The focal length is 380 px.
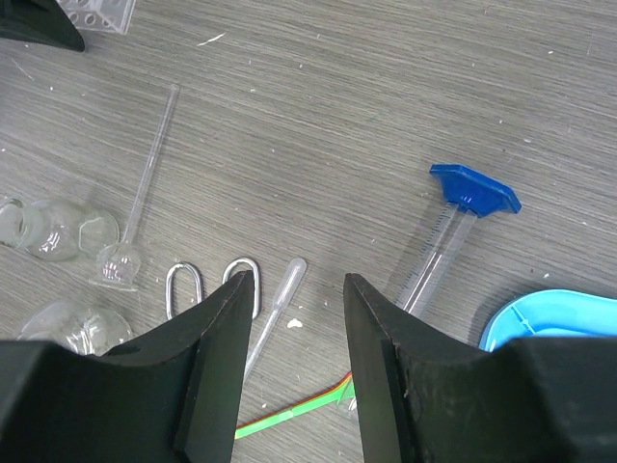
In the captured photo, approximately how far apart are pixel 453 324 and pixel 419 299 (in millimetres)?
27

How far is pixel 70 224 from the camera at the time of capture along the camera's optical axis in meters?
0.271

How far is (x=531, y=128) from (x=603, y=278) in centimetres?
10.7

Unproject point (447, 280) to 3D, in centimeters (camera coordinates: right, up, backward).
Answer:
(9.8, -3.0, -25.6)

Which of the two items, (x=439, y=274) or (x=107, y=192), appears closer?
(x=439, y=274)

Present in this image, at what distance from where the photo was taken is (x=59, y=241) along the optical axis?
0.262 m

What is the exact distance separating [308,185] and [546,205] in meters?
0.162

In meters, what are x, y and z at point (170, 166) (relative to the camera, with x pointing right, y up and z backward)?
(-0.109, 0.057, -0.310)

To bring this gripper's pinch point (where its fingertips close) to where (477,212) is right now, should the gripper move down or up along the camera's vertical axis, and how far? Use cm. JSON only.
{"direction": "up", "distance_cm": 3.2}

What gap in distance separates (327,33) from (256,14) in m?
0.063

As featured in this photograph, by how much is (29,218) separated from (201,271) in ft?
0.384

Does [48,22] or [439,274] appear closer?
[439,274]

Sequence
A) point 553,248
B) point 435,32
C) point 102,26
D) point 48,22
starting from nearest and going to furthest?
point 553,248
point 435,32
point 48,22
point 102,26

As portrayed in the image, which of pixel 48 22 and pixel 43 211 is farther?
pixel 48 22

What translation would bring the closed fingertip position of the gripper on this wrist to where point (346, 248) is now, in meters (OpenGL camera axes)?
(0.033, 0.009, -0.123)

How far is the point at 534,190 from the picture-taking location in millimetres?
250

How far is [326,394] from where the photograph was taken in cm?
25.9

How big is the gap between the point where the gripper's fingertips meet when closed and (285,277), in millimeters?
127

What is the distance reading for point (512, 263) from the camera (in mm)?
248

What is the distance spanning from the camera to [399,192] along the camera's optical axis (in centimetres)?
26.9

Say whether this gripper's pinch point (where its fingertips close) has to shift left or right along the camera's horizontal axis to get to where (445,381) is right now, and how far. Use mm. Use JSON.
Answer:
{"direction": "right", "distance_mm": 21}

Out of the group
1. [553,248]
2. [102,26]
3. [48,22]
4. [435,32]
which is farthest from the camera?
[102,26]

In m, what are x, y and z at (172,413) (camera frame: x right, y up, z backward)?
(-0.021, -0.029, -0.061)

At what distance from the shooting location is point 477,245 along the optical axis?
0.834ft

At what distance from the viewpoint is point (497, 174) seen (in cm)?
25.6

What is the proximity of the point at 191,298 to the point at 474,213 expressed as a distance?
0.211 m

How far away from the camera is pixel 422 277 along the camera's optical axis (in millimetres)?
259
